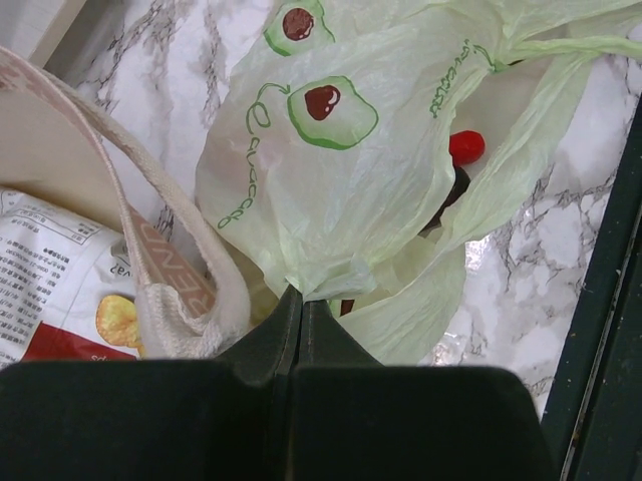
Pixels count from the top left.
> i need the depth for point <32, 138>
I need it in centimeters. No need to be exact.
Around 24 centimeters.
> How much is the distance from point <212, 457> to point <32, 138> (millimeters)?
I'd say 279 millimeters.
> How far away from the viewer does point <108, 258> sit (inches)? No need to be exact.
I'd estimate 10 inches.
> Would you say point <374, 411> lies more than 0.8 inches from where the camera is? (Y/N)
Y
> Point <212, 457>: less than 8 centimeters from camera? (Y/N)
Y
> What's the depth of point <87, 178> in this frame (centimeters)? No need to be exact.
28 centimeters from the camera.
